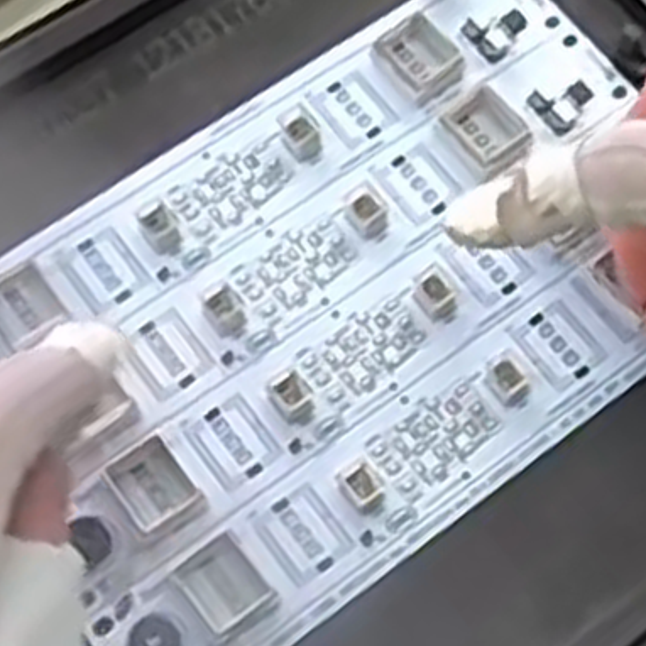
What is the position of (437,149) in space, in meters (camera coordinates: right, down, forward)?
(0.032, -0.049, 0.376)

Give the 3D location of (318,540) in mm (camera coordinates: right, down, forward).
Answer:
(-1, 54, 335)

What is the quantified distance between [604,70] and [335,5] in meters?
0.082

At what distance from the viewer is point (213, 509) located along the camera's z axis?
337mm

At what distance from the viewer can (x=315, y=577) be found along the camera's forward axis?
33.1 cm

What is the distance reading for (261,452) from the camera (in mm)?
344

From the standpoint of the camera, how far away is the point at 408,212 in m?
0.370

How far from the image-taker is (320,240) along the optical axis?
1.197 ft

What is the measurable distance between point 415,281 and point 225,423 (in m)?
0.063

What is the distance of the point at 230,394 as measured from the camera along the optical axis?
34.9 centimetres

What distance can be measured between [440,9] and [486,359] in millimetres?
111

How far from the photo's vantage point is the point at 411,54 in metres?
0.386

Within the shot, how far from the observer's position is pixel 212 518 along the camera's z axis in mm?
336

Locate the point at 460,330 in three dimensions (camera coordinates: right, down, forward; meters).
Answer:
(0.037, 0.002, 0.355)

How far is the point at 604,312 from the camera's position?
0.357 meters

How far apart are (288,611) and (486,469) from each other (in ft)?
0.202
